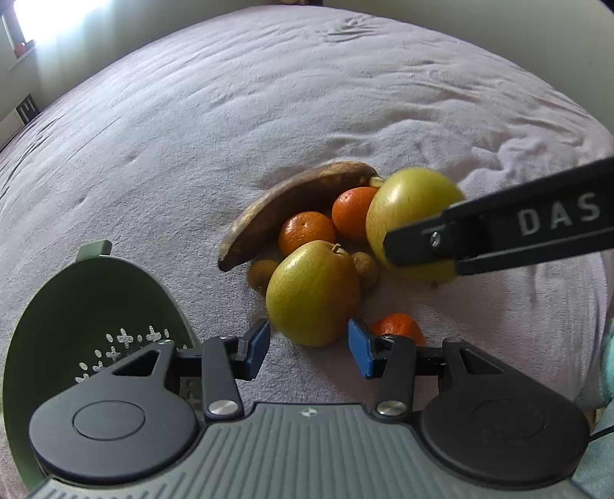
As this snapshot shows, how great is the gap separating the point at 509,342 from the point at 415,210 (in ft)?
0.46

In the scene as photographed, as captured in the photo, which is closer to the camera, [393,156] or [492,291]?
[492,291]

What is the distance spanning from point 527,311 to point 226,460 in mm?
247

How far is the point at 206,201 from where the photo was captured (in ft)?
0.91

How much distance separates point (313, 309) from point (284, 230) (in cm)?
7.6

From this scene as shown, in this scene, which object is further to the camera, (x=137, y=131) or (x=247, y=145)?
(x=137, y=131)

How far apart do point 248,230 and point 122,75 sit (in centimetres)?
94.6

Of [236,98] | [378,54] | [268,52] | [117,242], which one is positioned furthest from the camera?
[268,52]

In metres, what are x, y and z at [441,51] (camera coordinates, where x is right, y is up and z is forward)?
(0.321, 0.494, 0.503)

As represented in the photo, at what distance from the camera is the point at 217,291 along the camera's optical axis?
224 millimetres

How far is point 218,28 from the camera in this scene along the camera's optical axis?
79.2 centimetres

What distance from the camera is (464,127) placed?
31.4cm

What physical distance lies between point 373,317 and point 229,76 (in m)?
0.51

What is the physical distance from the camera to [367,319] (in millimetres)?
202

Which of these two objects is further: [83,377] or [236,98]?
[236,98]

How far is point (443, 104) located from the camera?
0.34m

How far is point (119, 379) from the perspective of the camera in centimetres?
6.3

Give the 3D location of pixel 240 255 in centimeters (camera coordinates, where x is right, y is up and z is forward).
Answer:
(-5.1, 0.1, 21.1)

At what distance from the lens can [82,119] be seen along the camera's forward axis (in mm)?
525

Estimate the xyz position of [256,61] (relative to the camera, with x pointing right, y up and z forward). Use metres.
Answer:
(-0.109, 0.406, 0.491)

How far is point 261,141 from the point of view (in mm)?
319

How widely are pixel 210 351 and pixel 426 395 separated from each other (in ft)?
0.47

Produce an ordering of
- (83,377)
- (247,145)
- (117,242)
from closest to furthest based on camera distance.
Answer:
(83,377), (117,242), (247,145)
